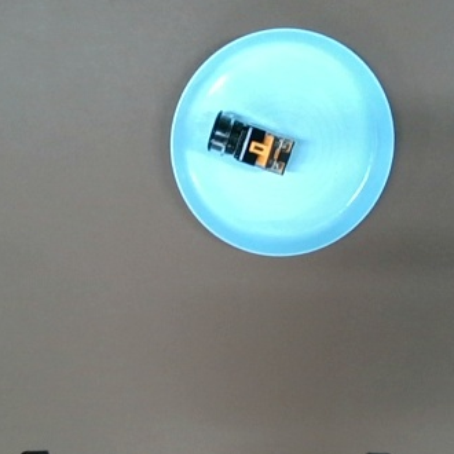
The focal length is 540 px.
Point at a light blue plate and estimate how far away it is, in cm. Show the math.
Position in the image: (296, 83)
Opposite edges: (282, 29), (282, 255)
Size in the image = 255 - 29 = 226 px
True size ≈ 18.6 cm
Distance = focal length × true size / size in the image = 540 × 18.6 / 226 = 44.4 cm
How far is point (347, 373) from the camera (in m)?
0.54
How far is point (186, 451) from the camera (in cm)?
57.6
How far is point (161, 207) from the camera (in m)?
0.48
